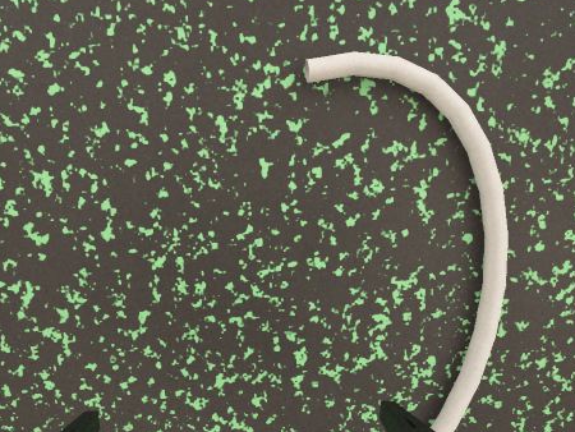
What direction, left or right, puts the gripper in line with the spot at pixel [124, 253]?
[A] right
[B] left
[B] left
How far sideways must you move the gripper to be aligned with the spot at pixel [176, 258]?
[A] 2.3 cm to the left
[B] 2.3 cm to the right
[A] 2.3 cm to the left
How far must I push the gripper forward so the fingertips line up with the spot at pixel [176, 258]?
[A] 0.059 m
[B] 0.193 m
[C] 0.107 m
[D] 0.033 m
[D] 0.033 m
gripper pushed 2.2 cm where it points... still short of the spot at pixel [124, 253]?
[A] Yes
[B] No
[A] Yes
